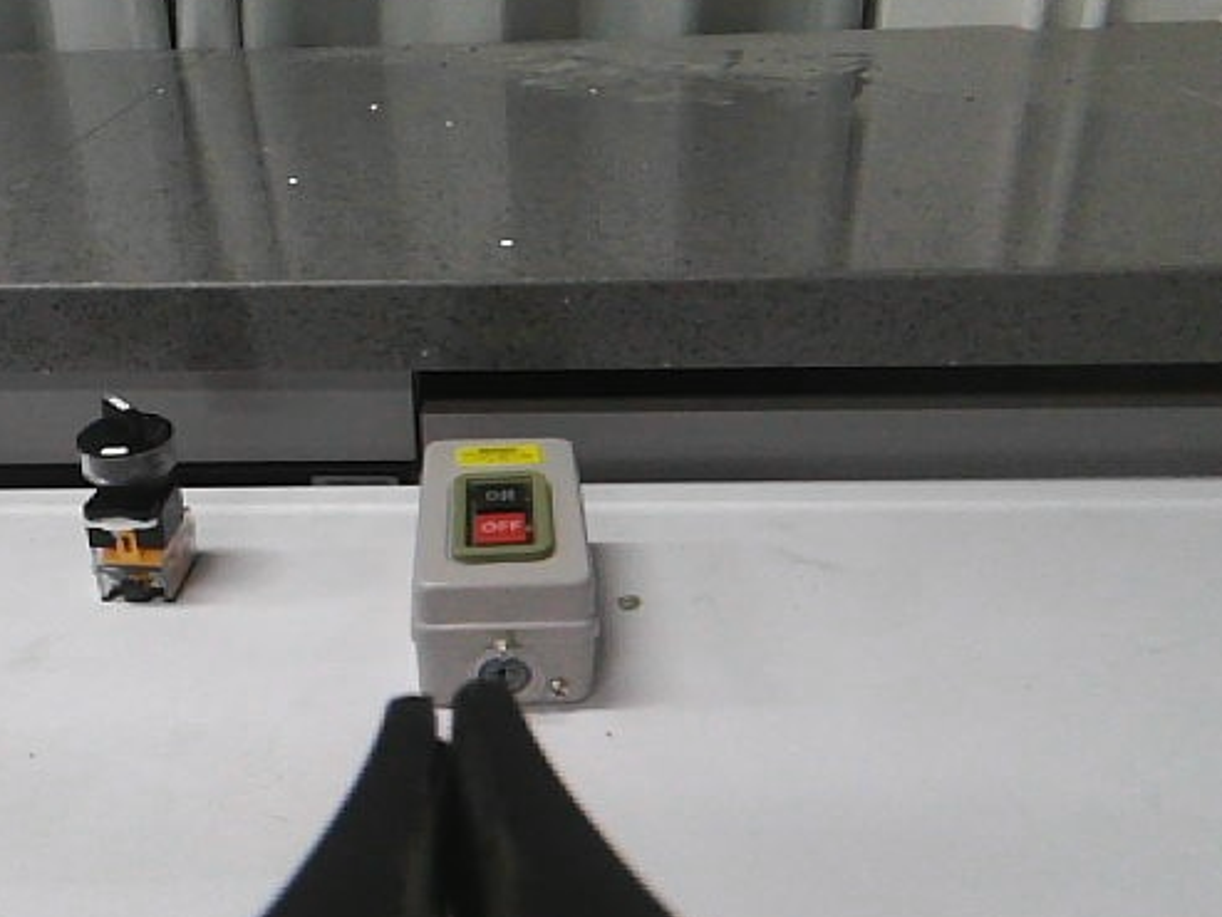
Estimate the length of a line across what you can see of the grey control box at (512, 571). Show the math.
Actual size ~ 5.6 cm
Edge pixels: (415, 571), (593, 571)
Apparent size = 593 - 415 = 178 px
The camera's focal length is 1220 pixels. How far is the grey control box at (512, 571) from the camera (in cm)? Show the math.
Depth = focal length * actual size / apparent size = 1220 * 5.6 / 178 = 38.4 cm
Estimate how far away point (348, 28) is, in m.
1.100
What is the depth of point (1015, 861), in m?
0.333
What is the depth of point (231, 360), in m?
0.506
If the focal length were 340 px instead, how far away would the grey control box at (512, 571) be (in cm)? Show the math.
Depth = focal length * actual size / apparent size = 340 * 5.6 / 178 = 10.7 cm
